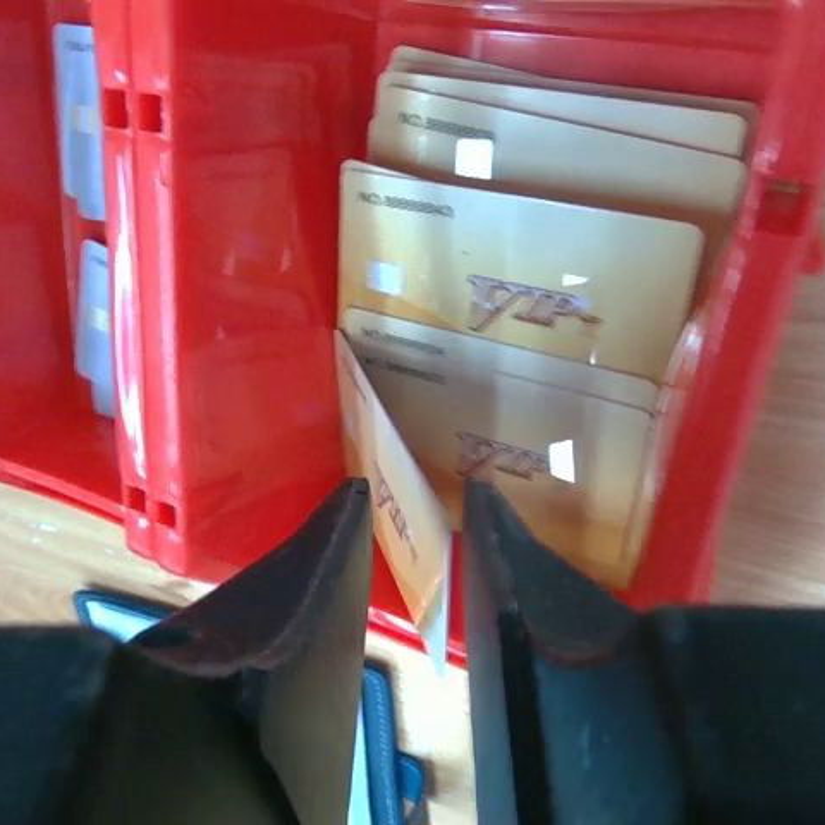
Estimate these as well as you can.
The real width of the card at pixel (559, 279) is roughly 0.035m.
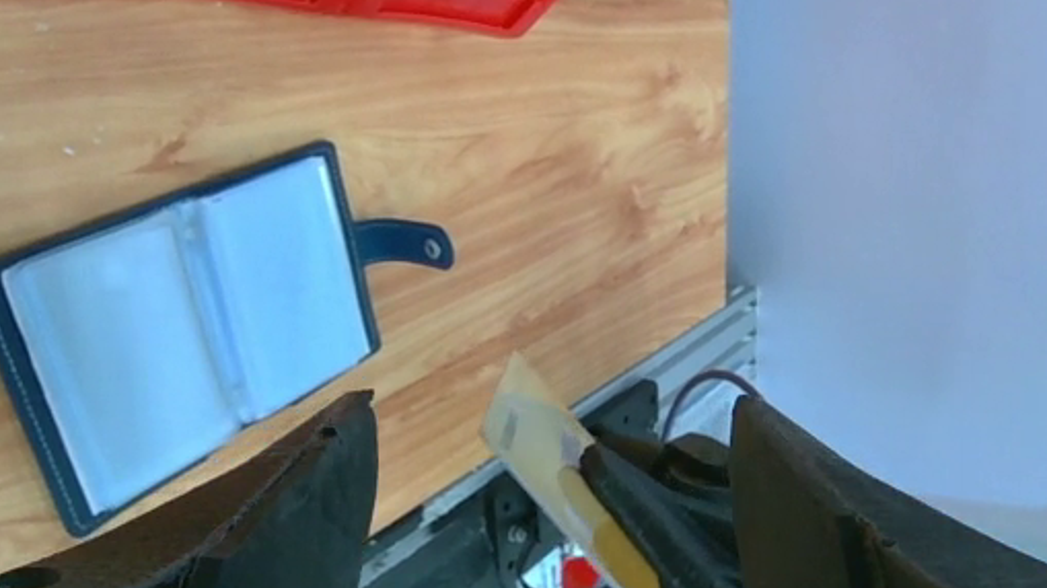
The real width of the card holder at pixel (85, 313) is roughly 0.099m.
